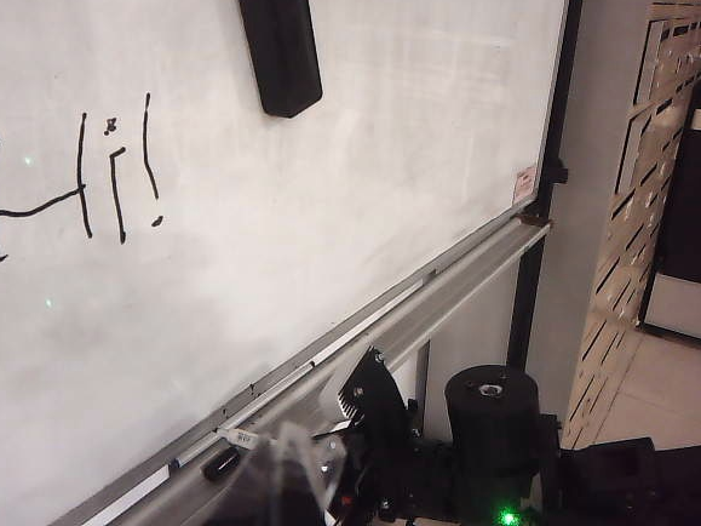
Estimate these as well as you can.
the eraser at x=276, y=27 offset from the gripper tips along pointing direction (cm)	37
